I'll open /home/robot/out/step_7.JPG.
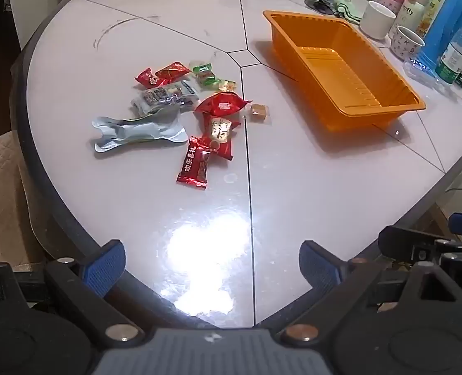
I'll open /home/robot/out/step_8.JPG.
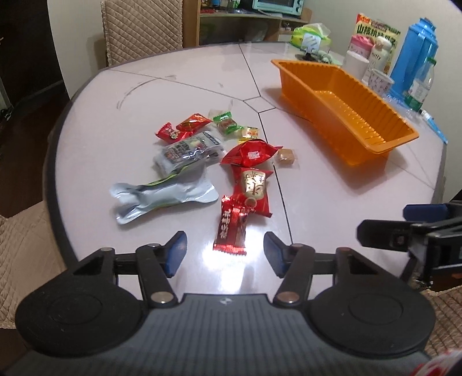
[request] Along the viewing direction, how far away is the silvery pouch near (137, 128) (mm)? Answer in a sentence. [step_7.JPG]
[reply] As far as I can tell, the silvery pouch near (137, 128) is 347 mm from the camera.
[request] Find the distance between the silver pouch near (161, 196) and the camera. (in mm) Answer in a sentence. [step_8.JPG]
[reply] Along the camera's viewing axis, the silver pouch near (161, 196) is 216 mm out.
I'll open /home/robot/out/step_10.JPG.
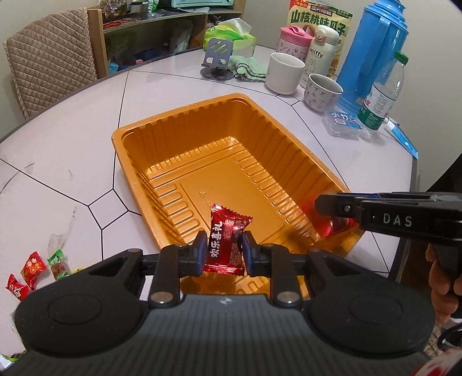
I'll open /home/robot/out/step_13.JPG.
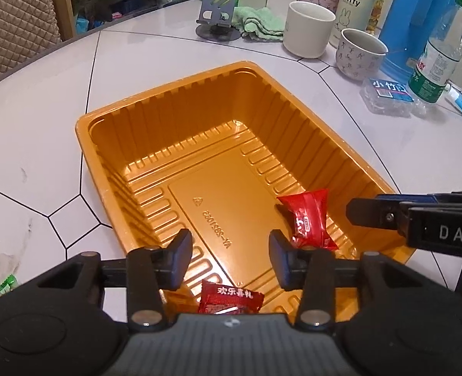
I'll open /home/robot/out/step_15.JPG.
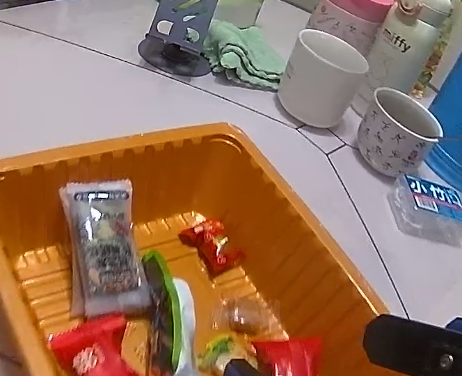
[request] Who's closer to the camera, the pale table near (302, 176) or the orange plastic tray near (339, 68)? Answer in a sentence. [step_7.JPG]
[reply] Between the pale table near (302, 176) and the orange plastic tray near (339, 68), the lens is nearest to the pale table.
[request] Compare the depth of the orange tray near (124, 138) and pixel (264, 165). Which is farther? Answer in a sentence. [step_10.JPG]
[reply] When the orange tray near (124, 138) and pixel (264, 165) are compared by camera distance, the farther is pixel (264, 165).
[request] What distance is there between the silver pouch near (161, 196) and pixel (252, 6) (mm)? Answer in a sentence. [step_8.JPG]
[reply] The segment joining the silver pouch near (161, 196) and pixel (252, 6) has a length of 1381 mm.
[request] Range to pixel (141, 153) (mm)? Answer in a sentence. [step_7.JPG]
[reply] Looking through the camera, pixel (141, 153) is about 359 mm away.
